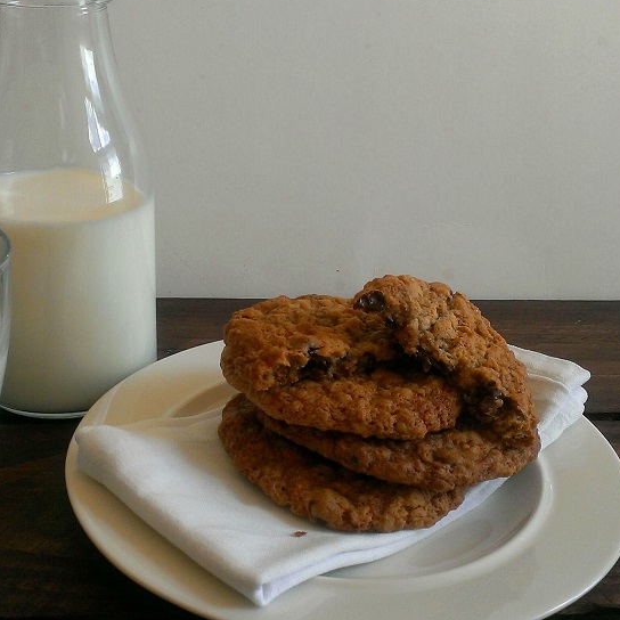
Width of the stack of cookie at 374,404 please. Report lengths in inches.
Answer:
3.9
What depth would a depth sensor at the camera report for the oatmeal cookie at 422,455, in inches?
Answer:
18.9
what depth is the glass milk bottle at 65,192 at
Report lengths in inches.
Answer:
21.8
